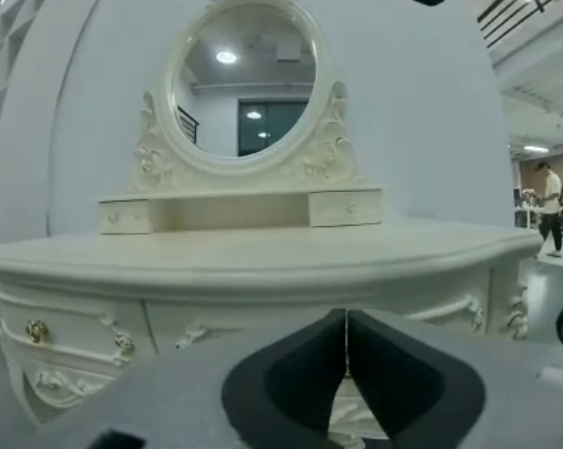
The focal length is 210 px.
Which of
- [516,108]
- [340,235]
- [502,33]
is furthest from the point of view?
[516,108]

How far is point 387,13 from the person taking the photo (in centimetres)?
54.0

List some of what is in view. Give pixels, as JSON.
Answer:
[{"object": "drawer knob", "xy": [36, 333]}, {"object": "oval mirror", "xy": [245, 81]}]

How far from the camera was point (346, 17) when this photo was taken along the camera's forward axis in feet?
1.82

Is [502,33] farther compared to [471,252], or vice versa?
[502,33]

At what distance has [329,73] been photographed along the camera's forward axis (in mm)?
550

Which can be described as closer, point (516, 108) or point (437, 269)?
point (437, 269)

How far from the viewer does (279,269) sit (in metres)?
0.19

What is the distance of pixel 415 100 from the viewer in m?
0.56

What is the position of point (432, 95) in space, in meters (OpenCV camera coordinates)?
(0.510, -0.466, 0.553)

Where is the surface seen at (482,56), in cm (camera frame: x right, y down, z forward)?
(85.1, -78.4, 51.7)

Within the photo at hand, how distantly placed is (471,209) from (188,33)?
1.18m

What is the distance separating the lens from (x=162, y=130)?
0.60 metres

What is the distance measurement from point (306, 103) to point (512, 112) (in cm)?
498.1

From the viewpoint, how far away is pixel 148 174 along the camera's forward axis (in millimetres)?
610

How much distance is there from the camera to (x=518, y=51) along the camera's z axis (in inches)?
44.71

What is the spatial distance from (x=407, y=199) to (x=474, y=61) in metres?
0.76

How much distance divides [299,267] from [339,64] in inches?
27.18
